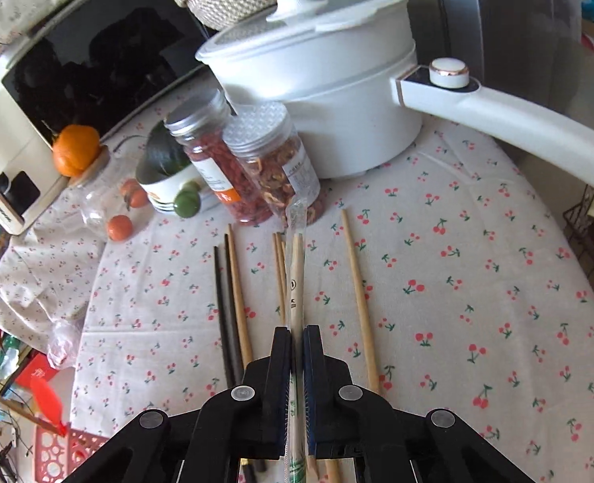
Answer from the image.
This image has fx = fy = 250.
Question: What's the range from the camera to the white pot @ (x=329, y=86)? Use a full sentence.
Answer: Measured from the camera, the white pot @ (x=329, y=86) is 0.223m away.

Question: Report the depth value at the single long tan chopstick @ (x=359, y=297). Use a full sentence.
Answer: The z-distance from the camera to the single long tan chopstick @ (x=359, y=297) is 0.234m.

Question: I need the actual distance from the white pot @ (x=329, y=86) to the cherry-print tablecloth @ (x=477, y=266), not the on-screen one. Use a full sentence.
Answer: The cherry-print tablecloth @ (x=477, y=266) lies at a distance from the white pot @ (x=329, y=86) of about 0.196m.

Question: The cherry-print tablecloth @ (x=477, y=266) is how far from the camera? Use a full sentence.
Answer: In camera coordinates, the cherry-print tablecloth @ (x=477, y=266) has a depth of 0.216m.

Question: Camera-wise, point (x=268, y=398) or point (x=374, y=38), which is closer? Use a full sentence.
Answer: Of point (x=268, y=398) and point (x=374, y=38), nearest the camera position is point (x=268, y=398).

